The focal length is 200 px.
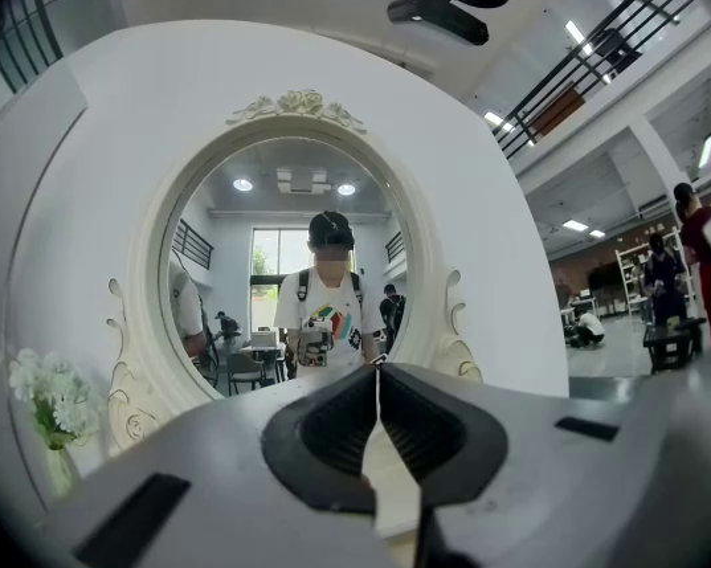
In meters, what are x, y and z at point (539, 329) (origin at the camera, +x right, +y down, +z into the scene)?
(0.565, 0.156, 0.474)

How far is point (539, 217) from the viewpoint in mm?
2815

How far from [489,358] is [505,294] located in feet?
0.56

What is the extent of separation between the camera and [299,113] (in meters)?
0.34

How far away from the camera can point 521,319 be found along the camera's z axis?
1.448 feet

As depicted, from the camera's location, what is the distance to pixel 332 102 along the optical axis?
34.4cm

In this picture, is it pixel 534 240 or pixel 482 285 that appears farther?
pixel 534 240

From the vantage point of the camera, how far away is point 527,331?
1.464ft

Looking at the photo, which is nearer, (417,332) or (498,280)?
(417,332)

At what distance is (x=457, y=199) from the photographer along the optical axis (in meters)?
0.44

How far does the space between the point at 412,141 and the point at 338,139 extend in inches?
8.17

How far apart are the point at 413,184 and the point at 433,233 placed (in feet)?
0.37

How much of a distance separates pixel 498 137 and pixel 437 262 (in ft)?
12.87

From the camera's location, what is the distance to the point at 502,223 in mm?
505

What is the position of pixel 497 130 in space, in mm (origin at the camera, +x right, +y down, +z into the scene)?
(2344, -2548, 2278)

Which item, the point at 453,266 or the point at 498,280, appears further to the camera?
the point at 498,280

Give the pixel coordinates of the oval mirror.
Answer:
[280,207]

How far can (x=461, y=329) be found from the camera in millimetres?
359
